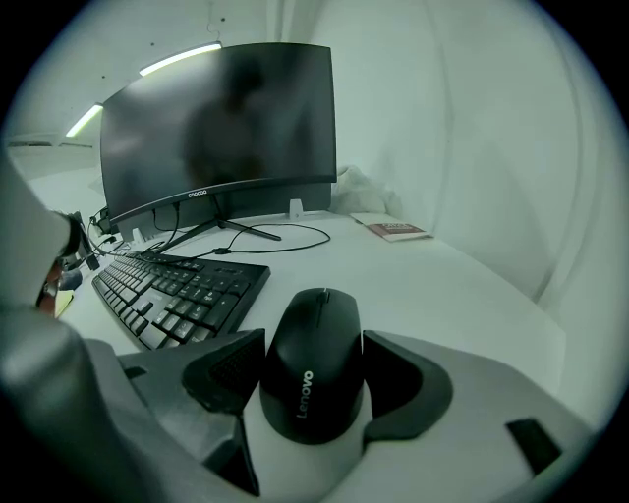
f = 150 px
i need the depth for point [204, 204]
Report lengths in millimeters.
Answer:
348 millimeters
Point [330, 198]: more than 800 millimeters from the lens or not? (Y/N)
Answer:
N
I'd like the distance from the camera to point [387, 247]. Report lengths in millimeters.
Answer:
255 millimeters
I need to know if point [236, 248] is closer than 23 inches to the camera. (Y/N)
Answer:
Y
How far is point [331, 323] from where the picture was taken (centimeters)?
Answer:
10.2 centimeters
